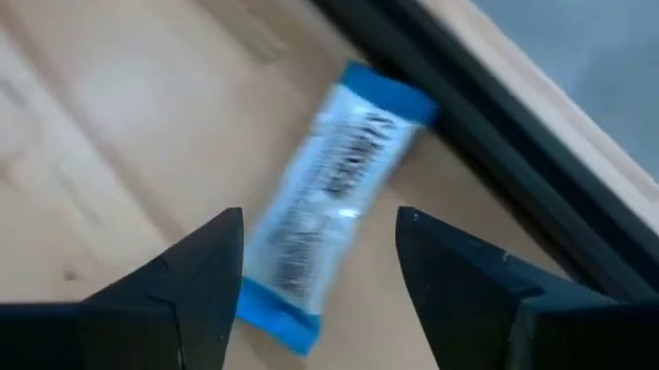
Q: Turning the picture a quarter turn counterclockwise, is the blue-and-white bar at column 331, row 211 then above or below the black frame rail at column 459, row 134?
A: Below.
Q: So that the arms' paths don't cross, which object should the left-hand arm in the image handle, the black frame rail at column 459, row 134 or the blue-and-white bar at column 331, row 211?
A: The blue-and-white bar.
